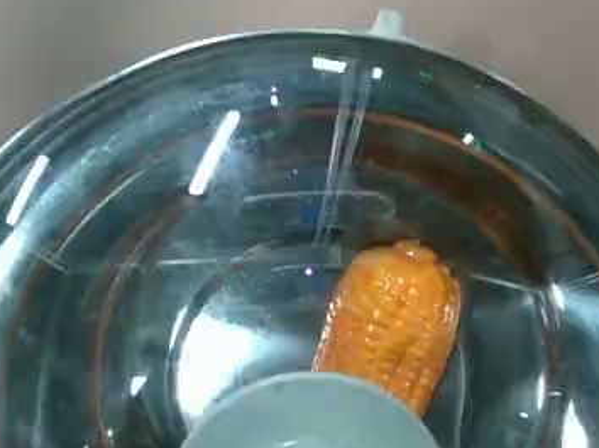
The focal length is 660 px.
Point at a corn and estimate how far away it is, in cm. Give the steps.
Position in the image: (390, 320)
Edge pixels: (333, 291), (456, 344)
Apparent size = √((456 - 333)² + (344 - 291)²) = 134 px
Physical size ≈ 5.0 cm
Distance = focal length · physical size / apparent size = 660 · 5.0 / 134 = 24.6 cm
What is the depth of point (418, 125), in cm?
20.3
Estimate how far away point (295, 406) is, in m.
0.153
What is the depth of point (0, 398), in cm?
20.1
